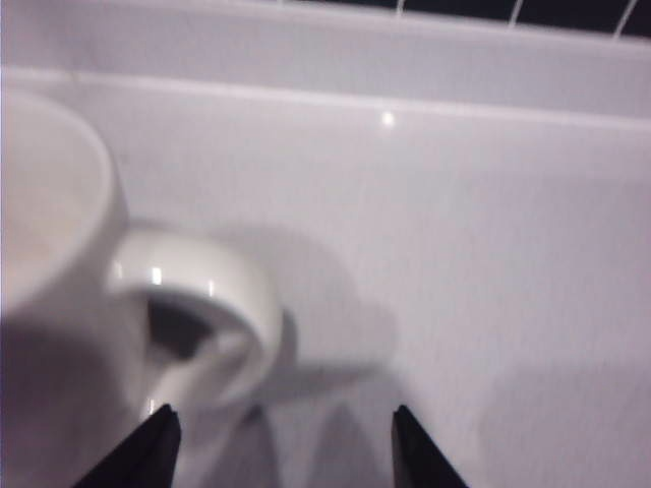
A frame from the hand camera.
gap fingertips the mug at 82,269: 52mm
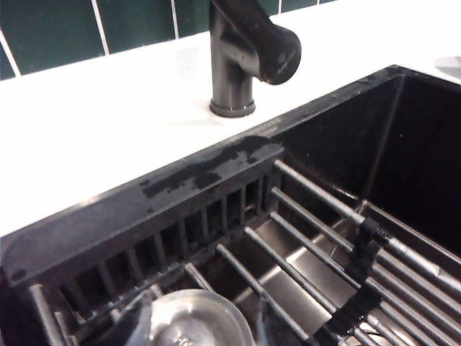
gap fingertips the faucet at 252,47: 201mm
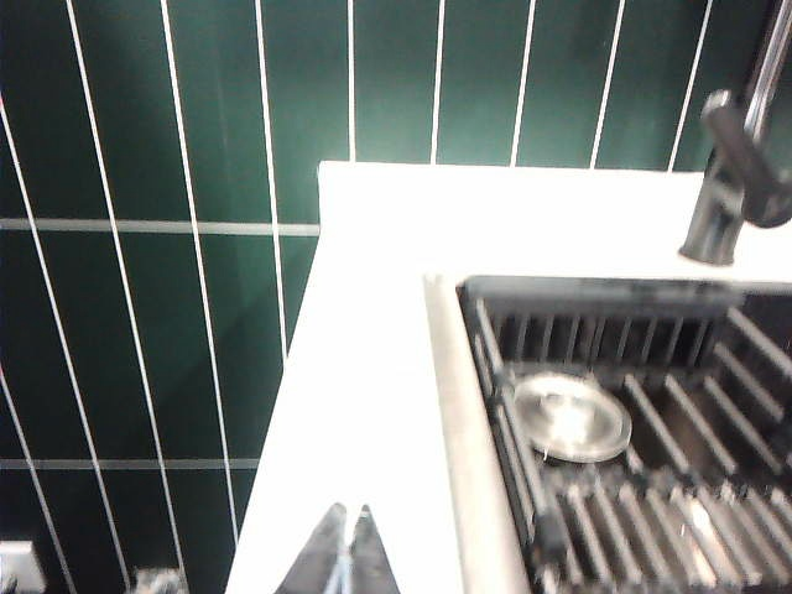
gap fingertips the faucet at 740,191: 444mm
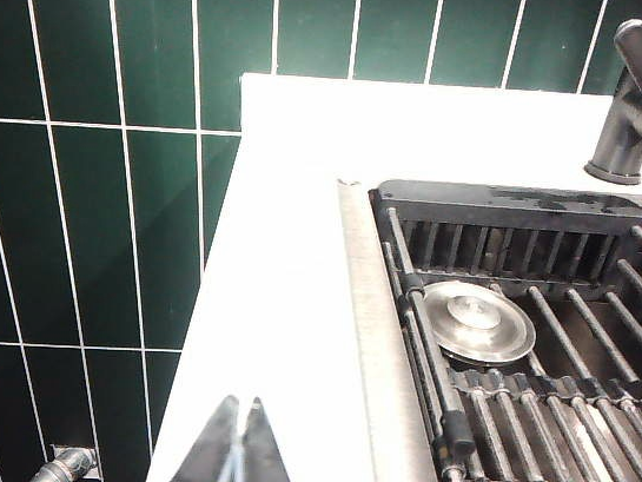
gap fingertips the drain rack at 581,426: 310mm
